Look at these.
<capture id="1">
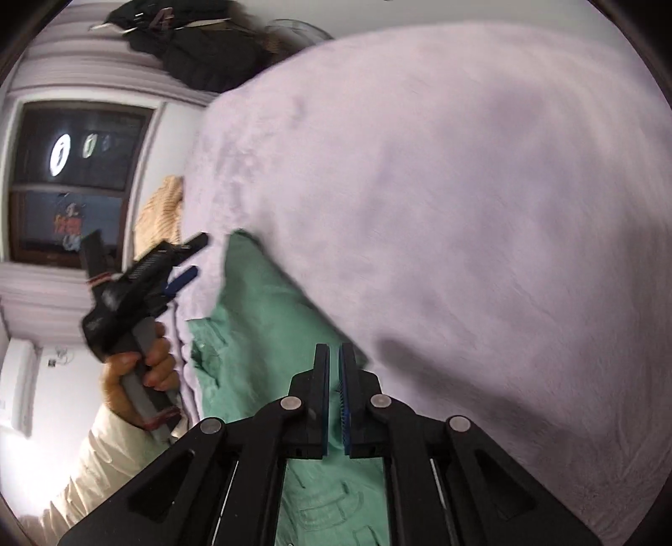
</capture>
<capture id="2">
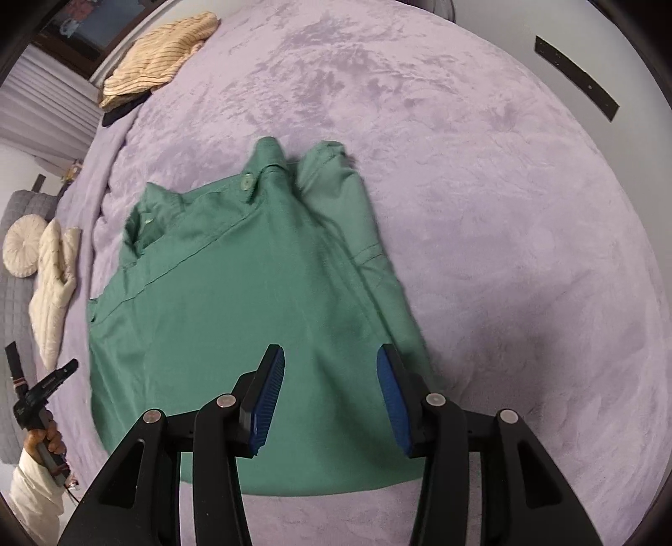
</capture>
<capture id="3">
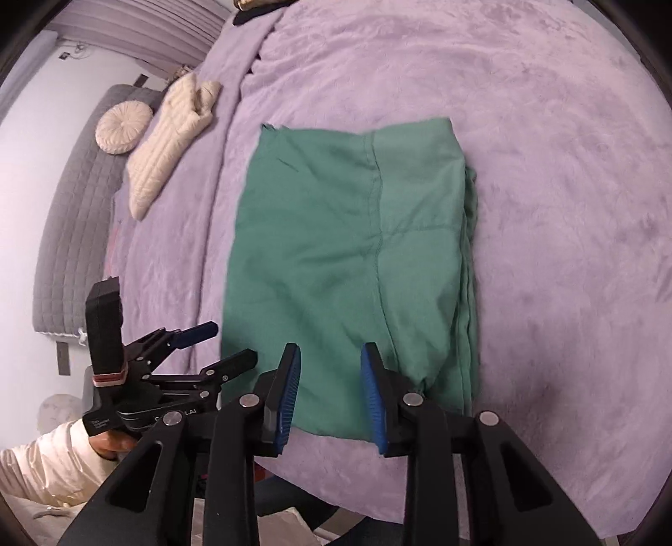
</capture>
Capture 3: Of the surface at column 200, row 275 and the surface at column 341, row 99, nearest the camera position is the surface at column 341, row 99.
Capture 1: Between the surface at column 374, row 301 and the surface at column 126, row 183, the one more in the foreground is the surface at column 374, row 301.
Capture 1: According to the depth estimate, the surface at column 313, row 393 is 0.085 m from the camera.
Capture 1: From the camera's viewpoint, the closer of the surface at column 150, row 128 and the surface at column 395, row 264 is the surface at column 395, row 264.
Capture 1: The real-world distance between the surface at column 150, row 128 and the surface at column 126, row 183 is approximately 0.454 m.
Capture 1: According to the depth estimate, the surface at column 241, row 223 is 0.322 m from the camera.
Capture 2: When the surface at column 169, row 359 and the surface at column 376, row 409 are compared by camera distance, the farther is the surface at column 169, row 359.
